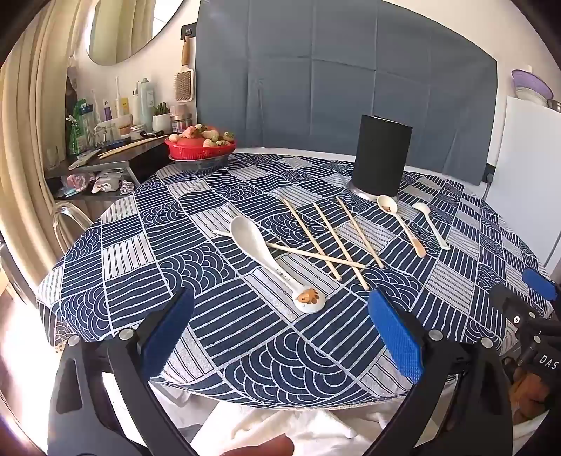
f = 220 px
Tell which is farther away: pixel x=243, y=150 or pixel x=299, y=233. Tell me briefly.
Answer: That would be pixel x=243, y=150.
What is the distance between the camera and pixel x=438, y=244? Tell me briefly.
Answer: Estimated at 0.280 m.
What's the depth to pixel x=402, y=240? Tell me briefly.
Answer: Depth: 0.286 m.
